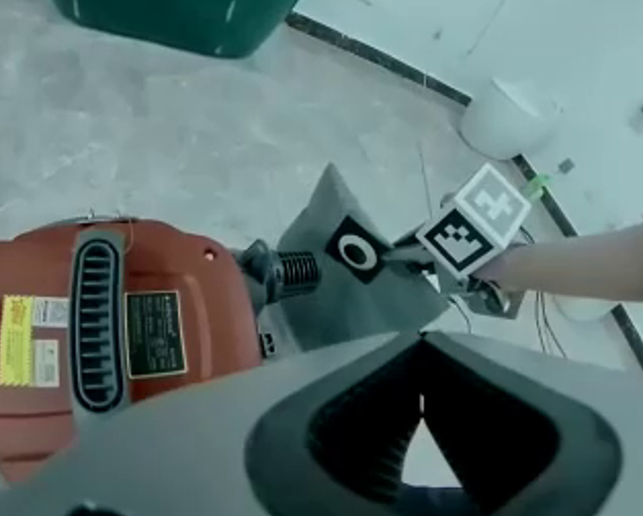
Query: Please report the distance between the lens and the point at column 228, row 97. I need it in metres.
Result: 1.00
Query: Given 0.7 m, is the point at column 402, row 56 nearer the camera than that? (yes/no)
Result: No.
Query: Tell me how far into the scene the point at column 637, row 203 sits, measured from the camera. I need it in metres.
Result: 1.26
Query: Distance of the point at column 267, row 93 from the lens? I need it in metres.
Result: 1.10
Query: Depth reading at the point at column 584, row 44? I need it in metres.
Result: 1.31
